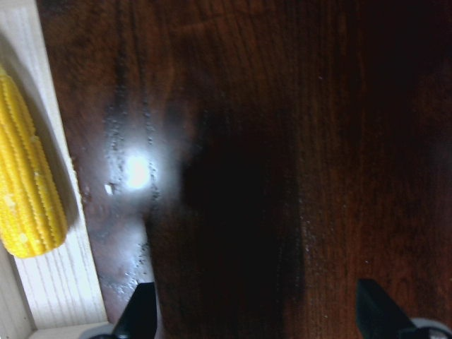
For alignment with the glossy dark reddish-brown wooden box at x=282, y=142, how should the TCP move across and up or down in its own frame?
right 0.023 m / up 0.070 m
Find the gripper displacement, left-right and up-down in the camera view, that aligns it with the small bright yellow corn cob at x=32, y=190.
left 0.172 m / up 0.030 m
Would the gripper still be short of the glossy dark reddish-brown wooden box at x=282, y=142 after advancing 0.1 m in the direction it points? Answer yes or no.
no
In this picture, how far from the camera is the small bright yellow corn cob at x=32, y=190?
about 0.264 m
